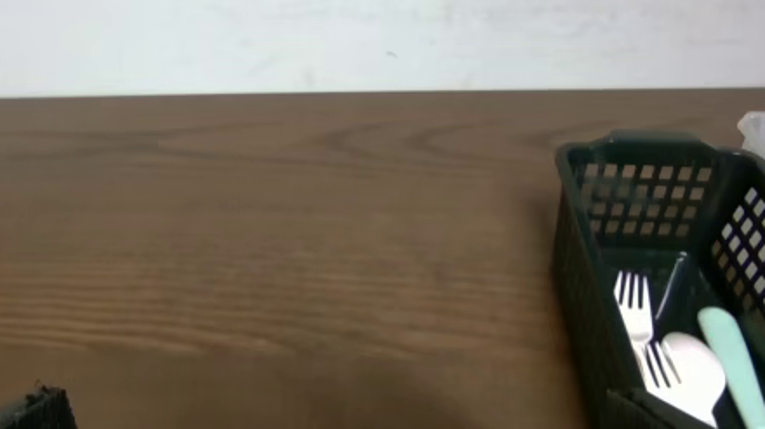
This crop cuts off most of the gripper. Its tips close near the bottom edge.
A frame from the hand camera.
1. Would a move to the left bring the gripper in line with the teal basket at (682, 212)? (yes/no)
no
2. Robot, how far forward along the approach axis is the teal basket from your fingertips? Answer in millimetres. Roughly is fine. Spell it out.
two hundred eighty-five millimetres
